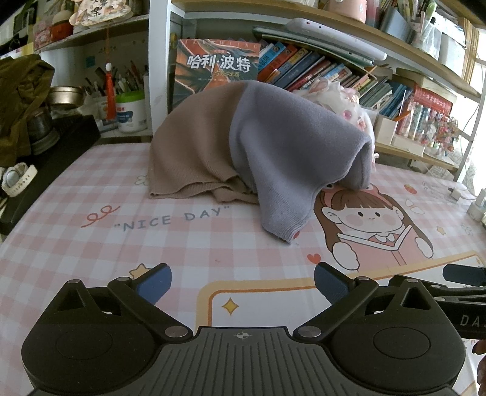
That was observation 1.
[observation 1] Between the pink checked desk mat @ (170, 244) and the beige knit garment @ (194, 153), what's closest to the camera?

the pink checked desk mat

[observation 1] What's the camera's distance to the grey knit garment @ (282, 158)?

about 291 millimetres

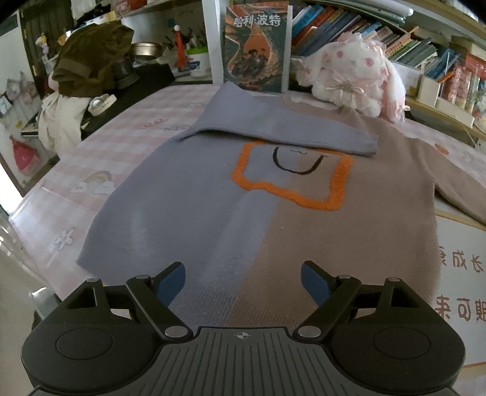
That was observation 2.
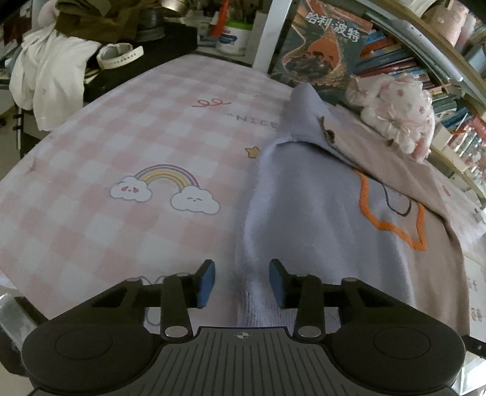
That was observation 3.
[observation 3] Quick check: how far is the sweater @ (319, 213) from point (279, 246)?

about 63 millimetres

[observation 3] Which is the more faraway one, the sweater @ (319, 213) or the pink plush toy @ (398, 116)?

the pink plush toy

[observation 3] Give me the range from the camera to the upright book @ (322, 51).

about 380 millimetres

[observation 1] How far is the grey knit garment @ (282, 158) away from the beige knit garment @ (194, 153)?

about 126 millimetres

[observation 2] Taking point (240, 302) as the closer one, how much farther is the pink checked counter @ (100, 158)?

about 181 millimetres

